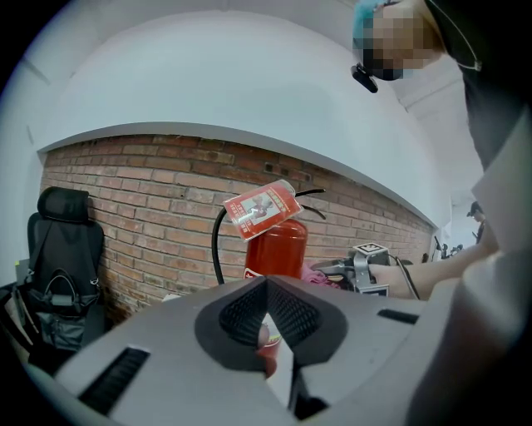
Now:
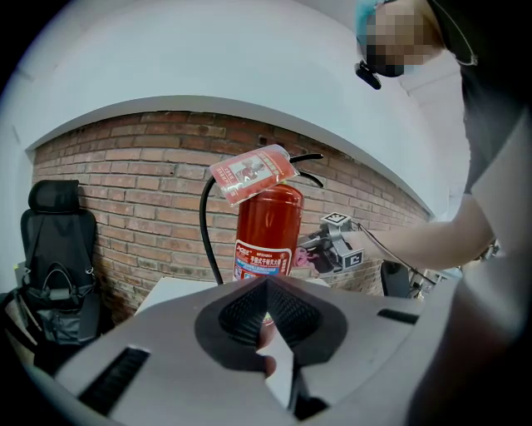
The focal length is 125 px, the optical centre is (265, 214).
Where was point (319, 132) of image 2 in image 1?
[322, 160]
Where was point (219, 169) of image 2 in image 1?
[232, 205]
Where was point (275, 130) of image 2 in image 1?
[280, 157]
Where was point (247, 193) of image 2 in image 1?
[257, 229]
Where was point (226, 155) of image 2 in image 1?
[234, 181]
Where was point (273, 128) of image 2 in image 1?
[279, 155]
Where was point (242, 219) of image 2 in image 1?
[251, 253]
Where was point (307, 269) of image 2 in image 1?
hidden
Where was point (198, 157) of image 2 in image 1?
[207, 182]
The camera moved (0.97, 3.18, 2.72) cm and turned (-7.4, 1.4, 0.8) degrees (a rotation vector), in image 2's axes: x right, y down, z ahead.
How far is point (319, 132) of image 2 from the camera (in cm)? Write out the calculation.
Match in image 1: (322, 160)
Lens distortion: too large to triangulate
Depth ≈ 42.3 cm
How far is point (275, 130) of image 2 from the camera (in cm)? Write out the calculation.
Match in image 1: (280, 157)
Lens distortion: too large to triangulate
Depth ≈ 48.7 cm
